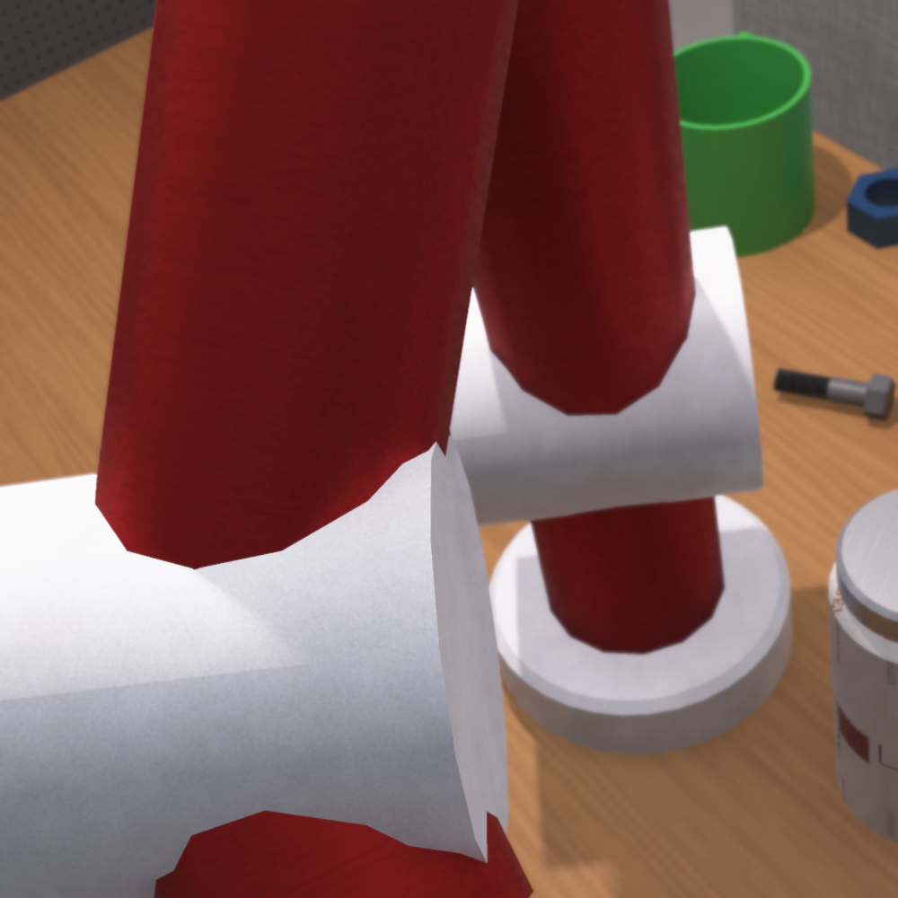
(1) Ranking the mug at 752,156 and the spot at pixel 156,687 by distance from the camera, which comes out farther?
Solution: The mug at 752,156.
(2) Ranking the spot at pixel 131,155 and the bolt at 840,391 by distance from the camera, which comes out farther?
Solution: The spot at pixel 131,155.
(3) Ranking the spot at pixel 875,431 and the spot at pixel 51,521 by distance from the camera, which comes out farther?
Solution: The spot at pixel 875,431.
